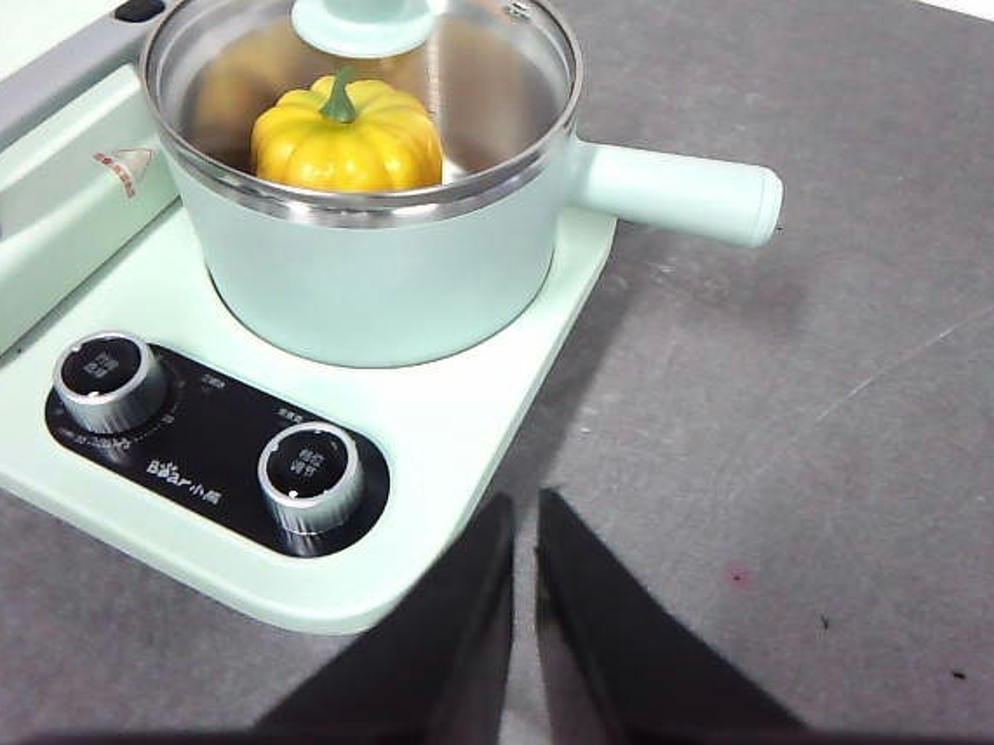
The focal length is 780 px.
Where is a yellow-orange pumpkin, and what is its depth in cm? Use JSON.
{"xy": [347, 140], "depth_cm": 32.0}
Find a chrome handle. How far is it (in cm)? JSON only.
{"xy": [21, 114], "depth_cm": 28.7}
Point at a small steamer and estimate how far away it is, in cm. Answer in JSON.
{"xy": [389, 272], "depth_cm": 27.1}
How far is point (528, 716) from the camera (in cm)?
29.1
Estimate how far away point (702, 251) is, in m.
0.447
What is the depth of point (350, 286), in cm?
27.5
